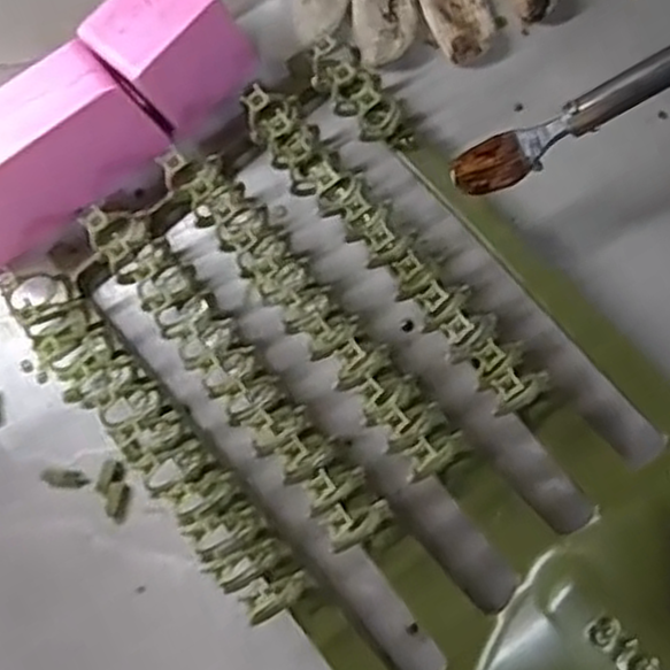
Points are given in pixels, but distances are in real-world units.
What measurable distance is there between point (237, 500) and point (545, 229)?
0.613 feet

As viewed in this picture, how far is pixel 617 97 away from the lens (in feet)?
1.059

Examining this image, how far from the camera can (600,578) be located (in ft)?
1.063

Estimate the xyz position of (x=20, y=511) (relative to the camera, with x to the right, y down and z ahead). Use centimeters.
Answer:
(-13.5, 7.7, 42.8)

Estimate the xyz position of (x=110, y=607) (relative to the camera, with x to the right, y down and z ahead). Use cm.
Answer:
(-9.1, 11.6, 41.1)

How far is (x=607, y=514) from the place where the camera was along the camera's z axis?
33.5 cm

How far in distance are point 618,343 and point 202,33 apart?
0.236 m

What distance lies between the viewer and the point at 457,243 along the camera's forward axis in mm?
403

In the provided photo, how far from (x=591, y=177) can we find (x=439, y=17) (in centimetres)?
11.6

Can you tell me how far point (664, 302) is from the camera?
386mm

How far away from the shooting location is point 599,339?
1.166ft

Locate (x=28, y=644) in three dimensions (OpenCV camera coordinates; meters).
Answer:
(-0.125, 0.131, 0.417)

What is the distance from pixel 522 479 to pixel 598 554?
6.0 centimetres

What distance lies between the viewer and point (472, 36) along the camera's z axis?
1.346ft

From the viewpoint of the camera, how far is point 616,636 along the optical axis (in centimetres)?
30.9

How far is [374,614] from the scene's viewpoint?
38.6 cm
